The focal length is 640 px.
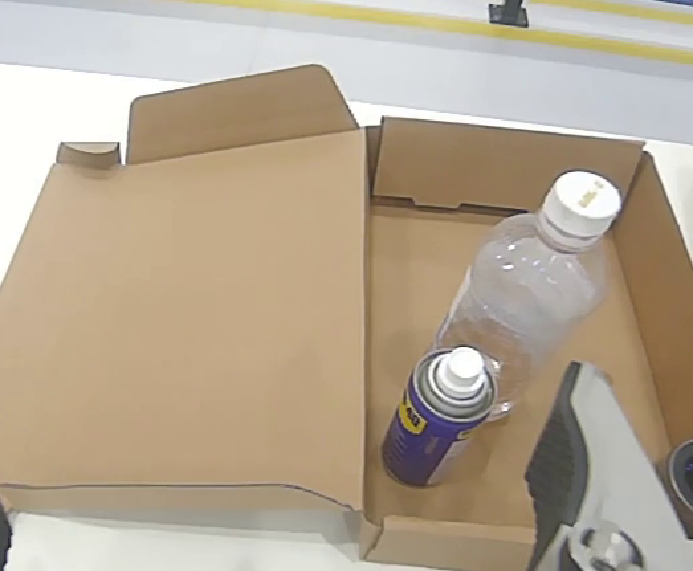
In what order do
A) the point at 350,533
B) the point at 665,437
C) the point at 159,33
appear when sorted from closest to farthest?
the point at 350,533, the point at 665,437, the point at 159,33

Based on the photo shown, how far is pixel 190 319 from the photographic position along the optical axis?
0.414 meters

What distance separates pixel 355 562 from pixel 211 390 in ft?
0.432

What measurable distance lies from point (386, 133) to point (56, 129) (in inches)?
12.00

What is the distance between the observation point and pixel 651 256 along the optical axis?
1.654 feet

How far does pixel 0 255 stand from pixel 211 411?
24.2 centimetres

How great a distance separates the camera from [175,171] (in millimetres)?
517

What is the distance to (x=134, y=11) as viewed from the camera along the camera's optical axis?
7.393ft

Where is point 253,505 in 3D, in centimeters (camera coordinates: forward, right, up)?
(31.8, -4.7, -11.3)

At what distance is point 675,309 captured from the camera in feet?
1.523

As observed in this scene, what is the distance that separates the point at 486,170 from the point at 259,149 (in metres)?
0.181

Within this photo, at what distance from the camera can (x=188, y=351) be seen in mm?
397

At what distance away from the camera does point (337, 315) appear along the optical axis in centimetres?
39.9

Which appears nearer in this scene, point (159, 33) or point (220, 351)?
point (220, 351)

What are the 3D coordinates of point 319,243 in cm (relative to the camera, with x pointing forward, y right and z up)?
(43.9, -1.8, 2.8)

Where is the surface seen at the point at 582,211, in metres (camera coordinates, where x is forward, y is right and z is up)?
(0.302, 0.103, 0.032)

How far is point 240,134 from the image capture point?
0.517 m

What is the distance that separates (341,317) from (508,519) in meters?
0.159

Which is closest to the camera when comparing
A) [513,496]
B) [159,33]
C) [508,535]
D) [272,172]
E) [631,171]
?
[508,535]

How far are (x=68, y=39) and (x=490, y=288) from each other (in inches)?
86.88

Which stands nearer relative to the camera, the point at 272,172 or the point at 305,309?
the point at 305,309

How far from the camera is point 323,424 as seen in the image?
35.2 cm

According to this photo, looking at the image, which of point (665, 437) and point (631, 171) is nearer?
point (665, 437)
